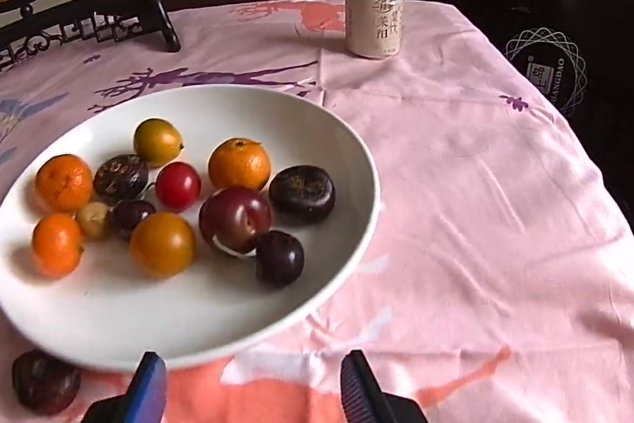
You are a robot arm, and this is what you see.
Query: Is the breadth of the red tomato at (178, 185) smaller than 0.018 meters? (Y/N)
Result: N
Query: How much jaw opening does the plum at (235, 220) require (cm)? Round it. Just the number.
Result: 4
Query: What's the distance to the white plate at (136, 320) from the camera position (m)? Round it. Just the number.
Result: 0.23
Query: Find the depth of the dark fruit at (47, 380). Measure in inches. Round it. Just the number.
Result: 8
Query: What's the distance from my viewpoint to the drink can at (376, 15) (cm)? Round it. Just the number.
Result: 40
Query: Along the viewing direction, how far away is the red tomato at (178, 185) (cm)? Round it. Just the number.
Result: 27
